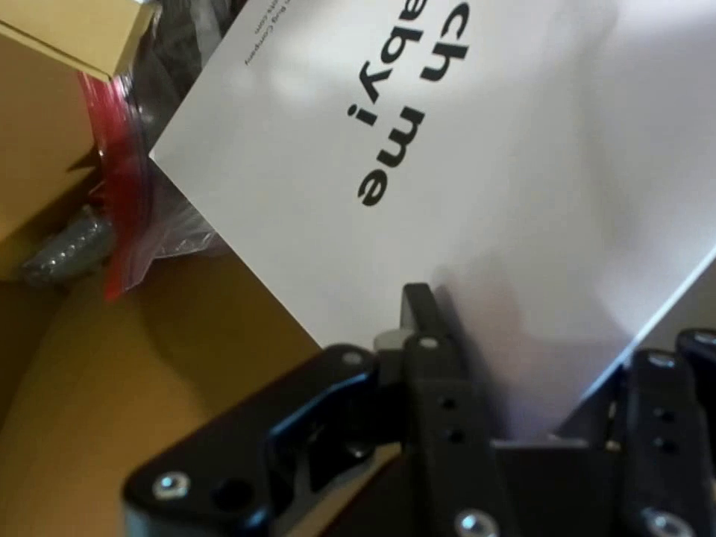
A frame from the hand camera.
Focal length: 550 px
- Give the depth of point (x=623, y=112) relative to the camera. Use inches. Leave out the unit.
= 5.3
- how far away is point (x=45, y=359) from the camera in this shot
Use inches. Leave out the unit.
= 15.4
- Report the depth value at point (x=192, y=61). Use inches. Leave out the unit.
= 14.1
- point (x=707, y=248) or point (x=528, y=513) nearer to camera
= point (x=528, y=513)
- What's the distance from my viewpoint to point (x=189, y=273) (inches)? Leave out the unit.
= 14.3
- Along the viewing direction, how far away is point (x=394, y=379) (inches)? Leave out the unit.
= 4.8
